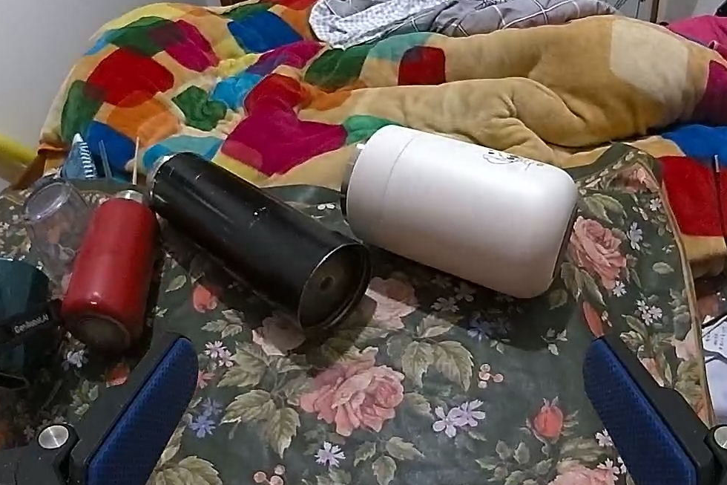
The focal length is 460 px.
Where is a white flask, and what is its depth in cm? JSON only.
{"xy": [481, 214], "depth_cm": 24.9}
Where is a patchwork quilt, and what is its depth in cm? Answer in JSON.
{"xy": [237, 87], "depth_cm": 80.4}
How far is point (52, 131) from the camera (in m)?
0.749
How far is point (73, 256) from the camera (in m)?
0.311
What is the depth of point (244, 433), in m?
0.232
